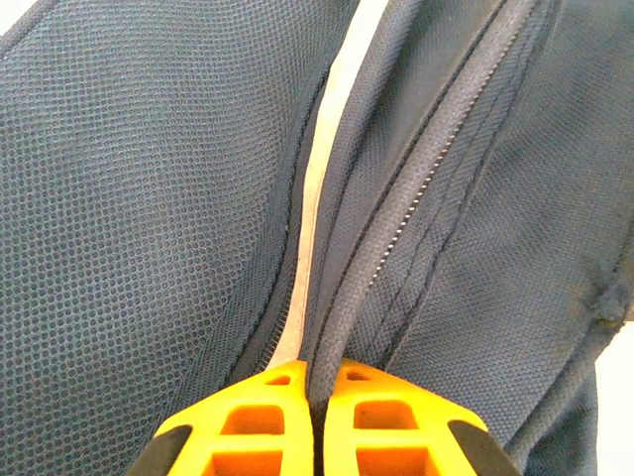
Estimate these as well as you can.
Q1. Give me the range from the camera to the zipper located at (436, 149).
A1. 6.7 centimetres.

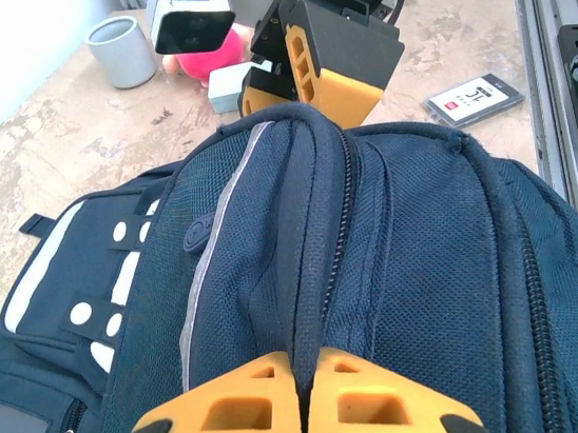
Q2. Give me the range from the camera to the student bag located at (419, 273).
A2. 10.0 centimetres.

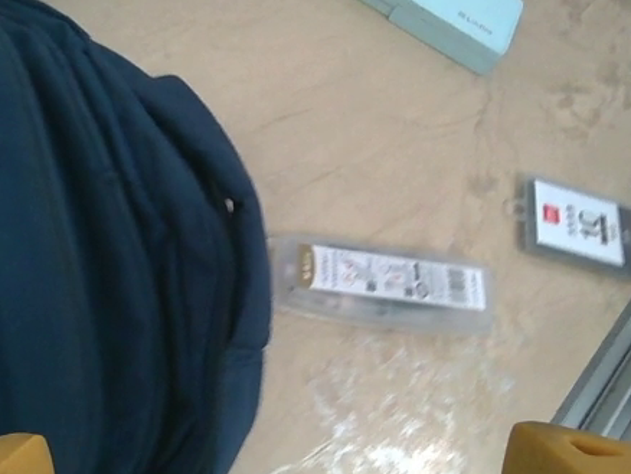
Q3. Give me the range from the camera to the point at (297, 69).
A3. 36.4 centimetres.

